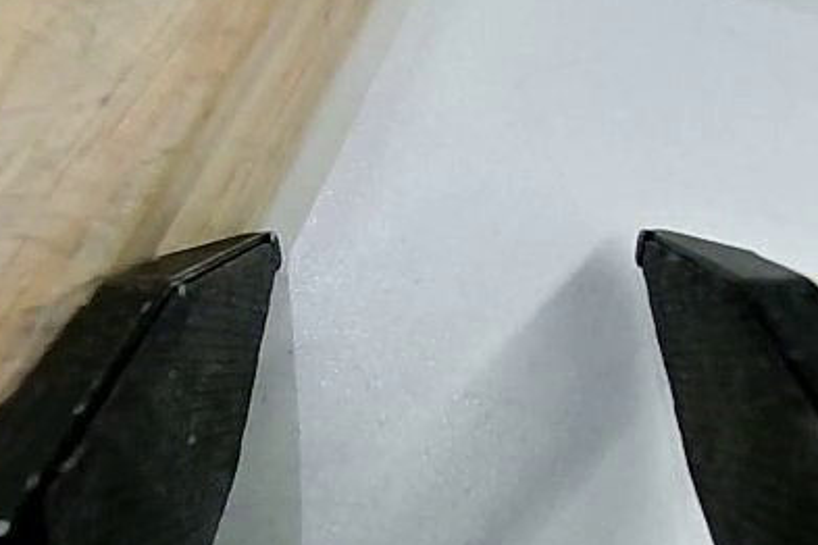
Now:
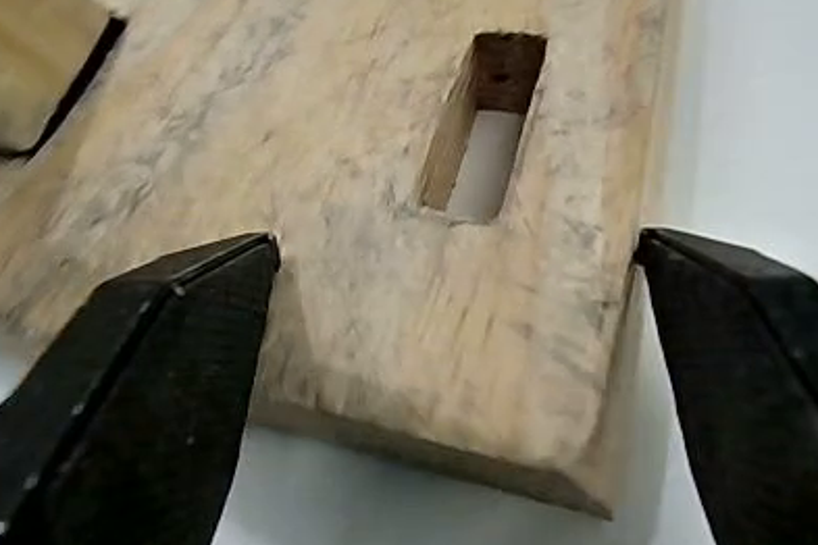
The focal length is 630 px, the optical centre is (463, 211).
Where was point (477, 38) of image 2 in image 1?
out of view
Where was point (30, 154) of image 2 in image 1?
out of view
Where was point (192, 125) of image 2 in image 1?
out of view
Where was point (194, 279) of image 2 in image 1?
on the gripper
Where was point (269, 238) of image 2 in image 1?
on the gripper
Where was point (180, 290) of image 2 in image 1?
on the gripper
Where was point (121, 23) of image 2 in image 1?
out of view
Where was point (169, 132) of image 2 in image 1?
out of view
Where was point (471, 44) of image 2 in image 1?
out of view
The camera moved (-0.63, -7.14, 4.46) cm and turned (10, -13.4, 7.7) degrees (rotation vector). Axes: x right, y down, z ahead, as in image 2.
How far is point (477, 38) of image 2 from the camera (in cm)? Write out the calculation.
In image 1: out of view, so can't triangulate
Estimated depth: about 11.9 cm
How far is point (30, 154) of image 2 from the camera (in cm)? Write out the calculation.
In image 1: out of view, so can't triangulate
Estimated depth: about 12.7 cm
